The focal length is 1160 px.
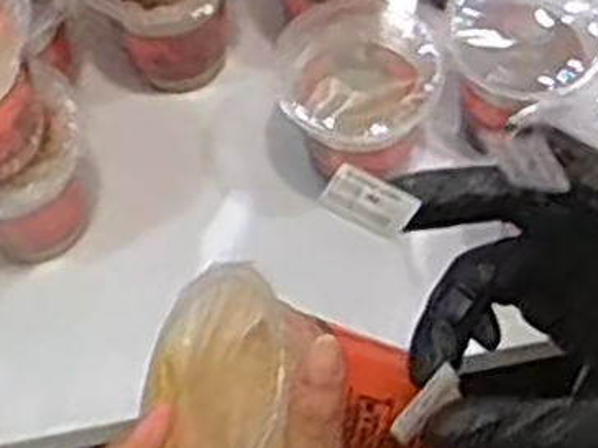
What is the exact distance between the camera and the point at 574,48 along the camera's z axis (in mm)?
634

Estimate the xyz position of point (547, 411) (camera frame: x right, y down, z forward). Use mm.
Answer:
(83, 63, 384)

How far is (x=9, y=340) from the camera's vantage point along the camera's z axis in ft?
2.198

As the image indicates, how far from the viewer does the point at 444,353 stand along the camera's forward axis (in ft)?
1.335

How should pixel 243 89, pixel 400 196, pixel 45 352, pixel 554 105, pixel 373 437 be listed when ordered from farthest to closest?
pixel 243 89, pixel 45 352, pixel 554 105, pixel 373 437, pixel 400 196

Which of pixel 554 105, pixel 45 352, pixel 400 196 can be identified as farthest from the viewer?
pixel 45 352

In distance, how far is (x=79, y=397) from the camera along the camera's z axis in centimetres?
65.8

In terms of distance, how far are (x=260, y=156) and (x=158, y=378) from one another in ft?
0.943

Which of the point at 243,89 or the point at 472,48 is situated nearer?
the point at 472,48

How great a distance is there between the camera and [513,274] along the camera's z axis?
416 mm

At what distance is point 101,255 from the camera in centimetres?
69.0

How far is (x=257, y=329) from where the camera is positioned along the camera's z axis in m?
0.412

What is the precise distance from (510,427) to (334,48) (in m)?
0.304

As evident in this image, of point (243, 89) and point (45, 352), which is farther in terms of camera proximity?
point (243, 89)

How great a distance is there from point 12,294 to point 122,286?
0.061 metres

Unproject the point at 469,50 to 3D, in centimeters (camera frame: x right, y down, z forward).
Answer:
(9.2, -9.5, 62.3)

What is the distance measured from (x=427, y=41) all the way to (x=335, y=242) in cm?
14.3

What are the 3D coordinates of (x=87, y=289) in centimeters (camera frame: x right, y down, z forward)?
(-11.9, 3.7, 67.8)

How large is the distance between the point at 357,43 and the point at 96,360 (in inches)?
8.98

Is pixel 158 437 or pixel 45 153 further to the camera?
pixel 45 153

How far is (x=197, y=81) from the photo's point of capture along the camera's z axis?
735 millimetres

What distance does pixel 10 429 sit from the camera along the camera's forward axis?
2.147 feet

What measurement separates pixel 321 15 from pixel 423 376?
0.934 feet
